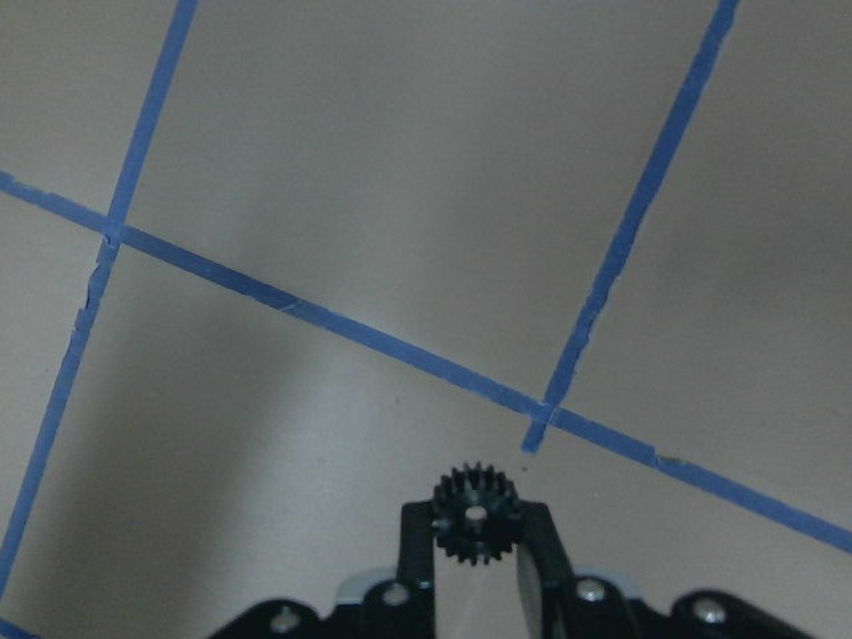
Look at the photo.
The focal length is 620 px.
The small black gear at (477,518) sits 15 millimeters from the gripper's fingertips.
